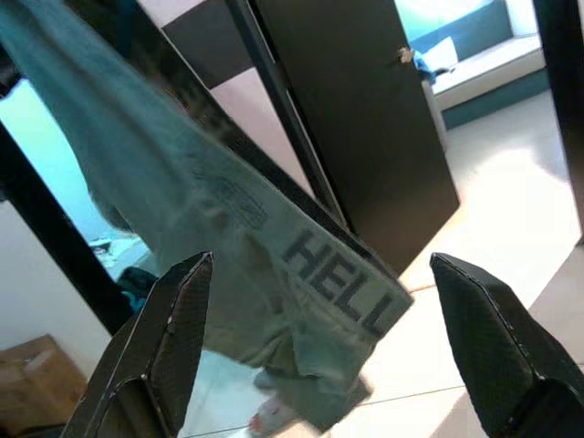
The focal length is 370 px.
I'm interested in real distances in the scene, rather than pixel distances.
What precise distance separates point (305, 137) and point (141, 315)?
110.4cm

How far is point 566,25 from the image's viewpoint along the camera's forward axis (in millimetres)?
916

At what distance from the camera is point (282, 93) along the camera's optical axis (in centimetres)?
110.5

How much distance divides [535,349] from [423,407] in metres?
1.04

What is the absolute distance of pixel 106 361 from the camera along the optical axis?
0.241 feet

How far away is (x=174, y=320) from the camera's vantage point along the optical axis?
0.08 m

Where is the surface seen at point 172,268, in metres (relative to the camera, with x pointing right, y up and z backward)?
(-0.032, -0.015, -0.098)

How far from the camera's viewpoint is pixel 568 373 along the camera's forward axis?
0.07 meters

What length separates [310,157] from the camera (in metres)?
1.15

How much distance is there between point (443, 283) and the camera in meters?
0.11

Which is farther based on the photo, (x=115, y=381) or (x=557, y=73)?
(x=557, y=73)

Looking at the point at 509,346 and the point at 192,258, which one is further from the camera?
the point at 192,258

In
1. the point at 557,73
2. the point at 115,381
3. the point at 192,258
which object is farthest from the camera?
the point at 557,73

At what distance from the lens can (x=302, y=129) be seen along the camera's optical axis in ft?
3.79

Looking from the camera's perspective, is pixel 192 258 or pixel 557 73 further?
pixel 557 73

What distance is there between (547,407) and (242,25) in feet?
3.70

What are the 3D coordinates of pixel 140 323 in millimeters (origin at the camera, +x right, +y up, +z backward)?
(-33, -24, -79)

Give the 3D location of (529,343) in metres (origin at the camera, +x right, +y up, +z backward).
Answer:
(0.047, -0.026, -0.073)

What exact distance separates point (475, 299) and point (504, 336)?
0.01 meters

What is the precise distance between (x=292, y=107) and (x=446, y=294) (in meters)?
1.09

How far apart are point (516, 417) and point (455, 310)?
0.092 ft

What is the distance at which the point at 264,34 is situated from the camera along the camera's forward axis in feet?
3.63

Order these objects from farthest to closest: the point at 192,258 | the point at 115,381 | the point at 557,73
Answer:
the point at 557,73 > the point at 192,258 > the point at 115,381
